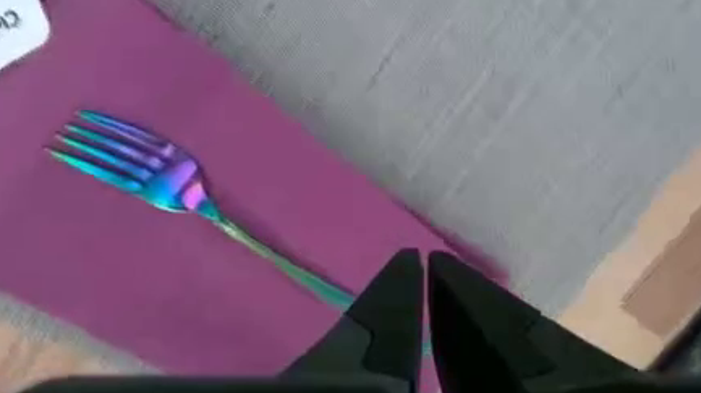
the spot at pixel [565, 15] distance from viewpoint ... 21 centimetres
the spot at pixel [476, 89] camera distance ... 22 centimetres
the spot at pixel [590, 78] distance from viewpoint ... 23 centimetres
the spot at pixel [138, 232] ↔ the spot at pixel [397, 105] distance ... 12 centimetres
depth reading for the spot at pixel [138, 232] ... 21 centimetres
lens-to-spot at pixel [112, 156] distance ... 20 centimetres
depth to the spot at pixel [245, 47] ... 20 centimetres
range to the spot at pixel [397, 105] ... 22 centimetres
